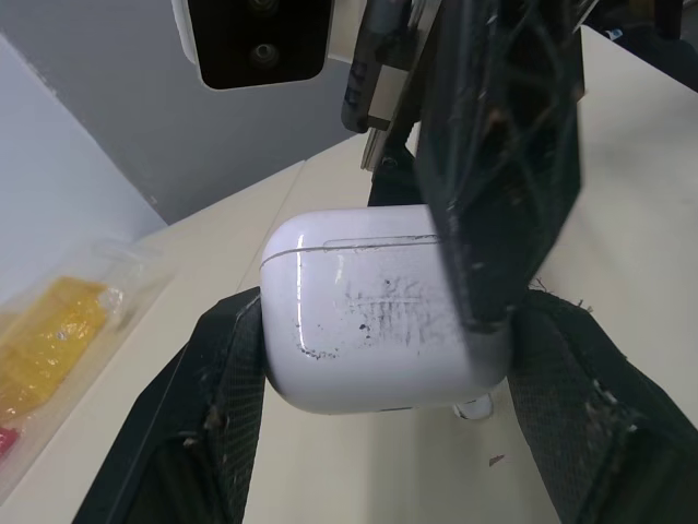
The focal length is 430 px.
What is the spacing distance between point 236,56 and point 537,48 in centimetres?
8.4

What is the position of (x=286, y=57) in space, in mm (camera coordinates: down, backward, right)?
(-60, -126, -18)

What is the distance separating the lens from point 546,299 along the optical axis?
0.082 meters

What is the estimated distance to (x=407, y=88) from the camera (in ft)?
0.374

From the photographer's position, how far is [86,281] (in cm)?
51.0

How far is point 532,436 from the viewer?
80 mm

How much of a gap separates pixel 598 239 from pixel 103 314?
50.3cm

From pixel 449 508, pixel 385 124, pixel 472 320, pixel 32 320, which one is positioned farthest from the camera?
pixel 32 320

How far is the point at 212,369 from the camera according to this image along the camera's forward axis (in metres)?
0.067

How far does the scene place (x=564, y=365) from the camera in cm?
6.7

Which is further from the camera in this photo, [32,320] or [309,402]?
[32,320]

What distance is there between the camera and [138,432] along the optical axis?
61 mm

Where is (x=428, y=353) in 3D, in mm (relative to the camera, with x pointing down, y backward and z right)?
(17, -80, 15)

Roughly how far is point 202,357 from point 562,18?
7.7 cm

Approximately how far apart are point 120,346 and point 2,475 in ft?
0.465

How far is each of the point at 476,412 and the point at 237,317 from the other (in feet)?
0.463

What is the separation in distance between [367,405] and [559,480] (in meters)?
0.035

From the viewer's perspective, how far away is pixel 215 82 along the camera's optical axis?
0.404 ft

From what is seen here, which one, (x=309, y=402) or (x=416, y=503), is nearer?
(x=309, y=402)

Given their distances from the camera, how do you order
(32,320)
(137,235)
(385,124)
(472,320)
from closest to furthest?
(472,320)
(385,124)
(32,320)
(137,235)

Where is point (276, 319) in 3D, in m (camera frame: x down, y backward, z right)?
(0.011, -0.084, -0.014)

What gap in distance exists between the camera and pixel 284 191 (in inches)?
23.04

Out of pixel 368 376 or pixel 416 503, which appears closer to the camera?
pixel 368 376
